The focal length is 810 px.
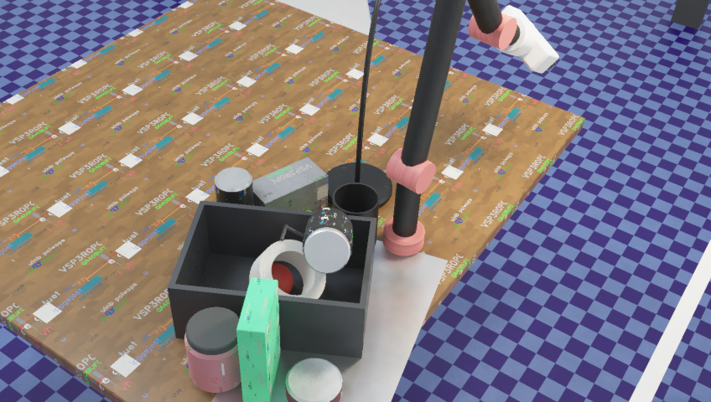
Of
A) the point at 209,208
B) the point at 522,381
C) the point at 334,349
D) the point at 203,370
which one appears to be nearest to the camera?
the point at 203,370

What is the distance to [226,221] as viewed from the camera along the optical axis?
1.378 meters

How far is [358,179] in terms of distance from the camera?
155.9 centimetres

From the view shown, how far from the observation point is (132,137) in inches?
66.13

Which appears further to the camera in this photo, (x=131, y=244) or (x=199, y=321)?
(x=131, y=244)

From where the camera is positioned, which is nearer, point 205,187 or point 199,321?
point 199,321

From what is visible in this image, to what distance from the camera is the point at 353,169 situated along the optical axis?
1602mm

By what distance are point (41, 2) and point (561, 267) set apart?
2.623 metres

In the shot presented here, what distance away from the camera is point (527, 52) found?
1473 millimetres

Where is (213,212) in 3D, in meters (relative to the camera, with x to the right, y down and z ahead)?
(-0.241, 0.019, 1.367)

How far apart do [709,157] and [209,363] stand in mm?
2445

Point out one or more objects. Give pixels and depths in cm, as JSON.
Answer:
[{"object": "box", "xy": [259, 340], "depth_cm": 110.6}]

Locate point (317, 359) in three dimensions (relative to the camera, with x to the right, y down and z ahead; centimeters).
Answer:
(-5.8, 24.2, 123.2)

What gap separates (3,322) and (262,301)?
1.619ft

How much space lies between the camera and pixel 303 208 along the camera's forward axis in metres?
1.503

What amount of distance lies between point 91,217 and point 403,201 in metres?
0.583

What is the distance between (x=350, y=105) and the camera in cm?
179.8

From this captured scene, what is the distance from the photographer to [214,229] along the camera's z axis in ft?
4.576
